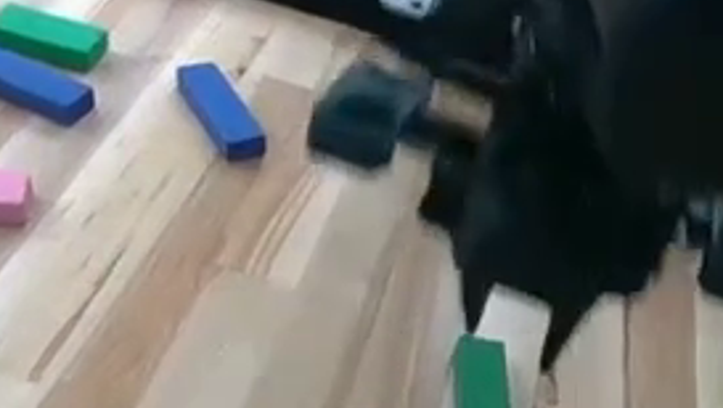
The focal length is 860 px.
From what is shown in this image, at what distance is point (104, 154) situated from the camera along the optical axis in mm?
512

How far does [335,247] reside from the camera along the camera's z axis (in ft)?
1.579

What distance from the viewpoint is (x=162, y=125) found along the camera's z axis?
21.13 inches

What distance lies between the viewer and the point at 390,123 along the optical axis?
30.8 centimetres

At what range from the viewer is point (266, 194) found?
50.6 centimetres

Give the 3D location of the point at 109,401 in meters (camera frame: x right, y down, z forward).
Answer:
(-0.110, 0.088, 0.392)

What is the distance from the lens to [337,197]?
1.679ft

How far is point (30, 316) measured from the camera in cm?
42.1

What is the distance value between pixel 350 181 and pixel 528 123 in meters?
0.269

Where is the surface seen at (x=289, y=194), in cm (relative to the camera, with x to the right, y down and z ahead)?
(-3.9, -0.4, 50.9)

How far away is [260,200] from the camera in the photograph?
501 mm

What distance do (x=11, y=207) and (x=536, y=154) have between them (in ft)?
0.983

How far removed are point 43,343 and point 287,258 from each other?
0.411 ft

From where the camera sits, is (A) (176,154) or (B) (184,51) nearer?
(A) (176,154)

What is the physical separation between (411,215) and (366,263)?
0.050 meters

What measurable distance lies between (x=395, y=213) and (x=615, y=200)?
0.264 meters

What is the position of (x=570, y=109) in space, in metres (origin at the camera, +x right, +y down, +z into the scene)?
(0.062, -0.028, 0.253)

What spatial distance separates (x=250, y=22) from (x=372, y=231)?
0.213 meters

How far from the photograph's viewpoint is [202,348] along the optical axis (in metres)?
0.419
